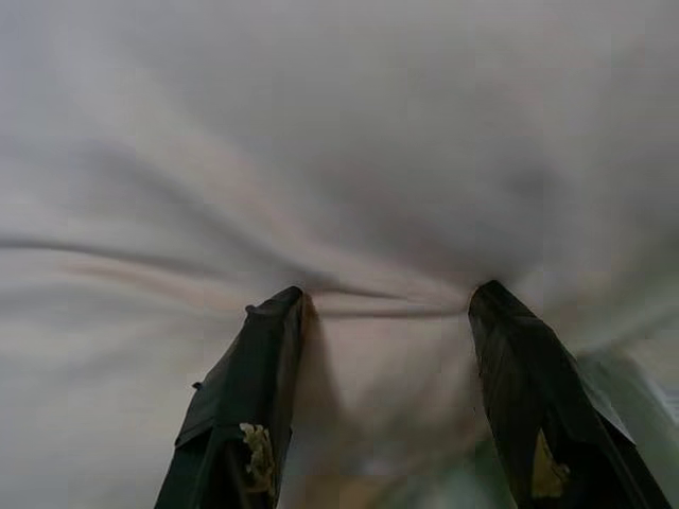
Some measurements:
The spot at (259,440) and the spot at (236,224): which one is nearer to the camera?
spot at (259,440)
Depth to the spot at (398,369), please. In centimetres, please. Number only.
10.4
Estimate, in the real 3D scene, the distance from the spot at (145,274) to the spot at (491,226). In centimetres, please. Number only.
8.3
